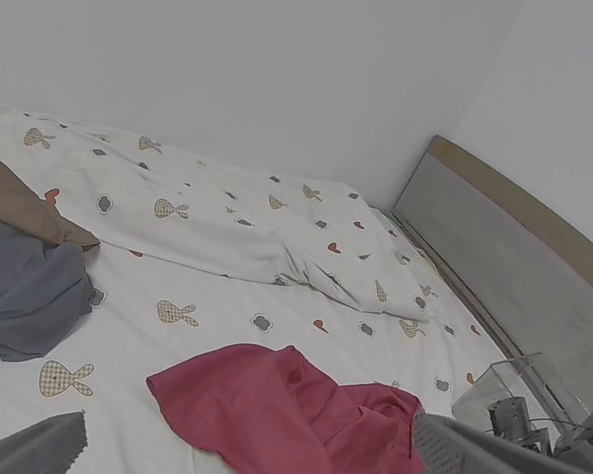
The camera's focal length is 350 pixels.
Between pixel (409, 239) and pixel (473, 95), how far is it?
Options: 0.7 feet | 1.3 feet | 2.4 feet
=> 2.4 feet
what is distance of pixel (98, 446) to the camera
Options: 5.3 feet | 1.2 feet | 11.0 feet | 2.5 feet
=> 1.2 feet
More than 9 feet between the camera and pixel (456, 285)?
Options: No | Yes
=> No
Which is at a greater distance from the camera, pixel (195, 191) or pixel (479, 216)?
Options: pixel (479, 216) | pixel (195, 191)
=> pixel (479, 216)
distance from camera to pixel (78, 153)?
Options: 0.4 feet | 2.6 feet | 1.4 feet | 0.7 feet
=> 2.6 feet
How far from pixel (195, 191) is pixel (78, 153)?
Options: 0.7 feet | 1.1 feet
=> 1.1 feet
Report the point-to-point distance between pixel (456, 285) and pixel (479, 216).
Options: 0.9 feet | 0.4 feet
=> 0.9 feet
